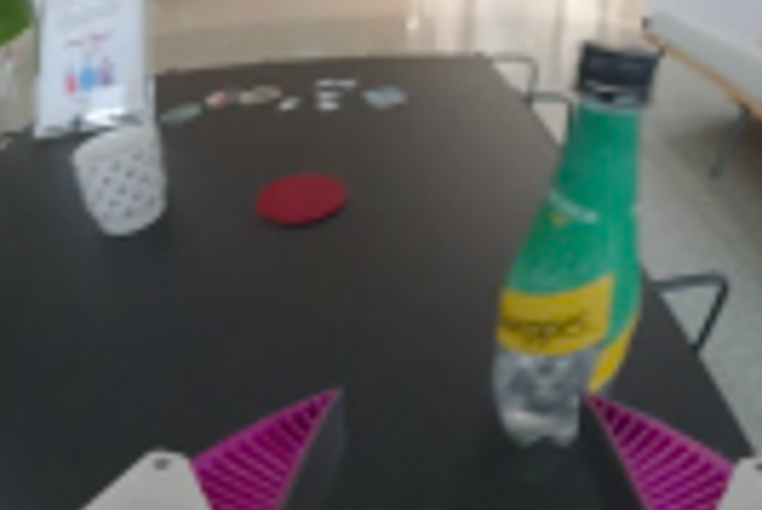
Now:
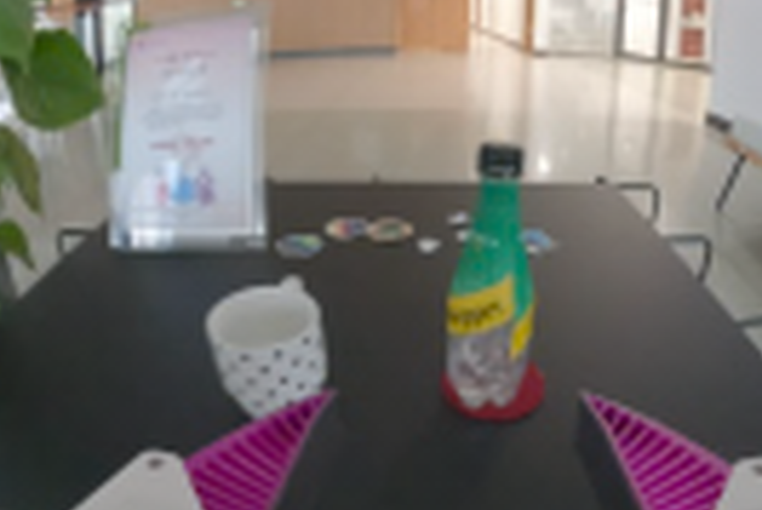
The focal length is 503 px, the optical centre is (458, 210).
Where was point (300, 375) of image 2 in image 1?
[136, 185]
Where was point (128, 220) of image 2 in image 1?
[45, 113]
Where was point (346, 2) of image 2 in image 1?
out of view
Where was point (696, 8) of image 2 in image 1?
out of view
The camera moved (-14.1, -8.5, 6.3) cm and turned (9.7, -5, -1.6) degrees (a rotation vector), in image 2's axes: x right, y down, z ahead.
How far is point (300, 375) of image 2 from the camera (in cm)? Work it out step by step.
In image 1: (136, 185)
Lens distortion: too large to triangulate
Depth by eye ~ 34.6 cm
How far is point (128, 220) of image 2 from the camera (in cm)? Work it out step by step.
In image 1: (45, 113)
Lens distortion: too large to triangulate
Depth by eye ~ 60.2 cm
